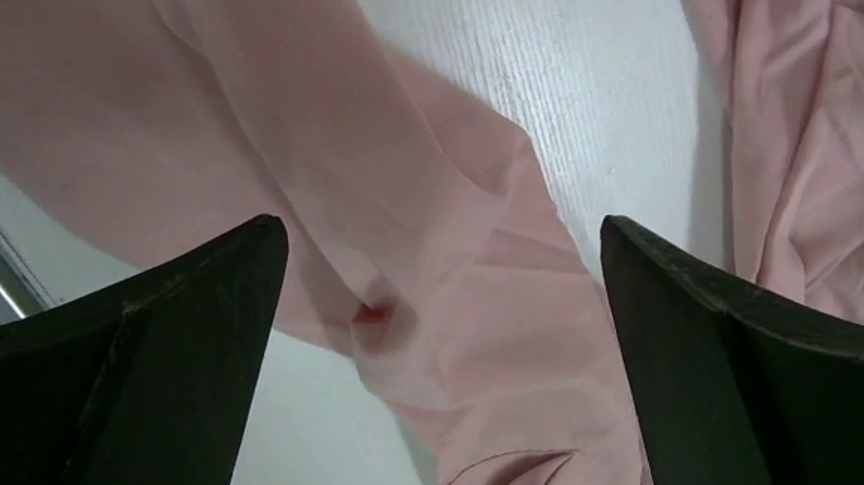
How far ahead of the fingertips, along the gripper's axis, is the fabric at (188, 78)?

3.0 in.

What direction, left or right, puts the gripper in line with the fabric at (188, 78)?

Left.

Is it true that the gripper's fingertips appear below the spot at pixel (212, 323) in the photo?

No.

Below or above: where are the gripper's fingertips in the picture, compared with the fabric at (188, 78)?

Below.

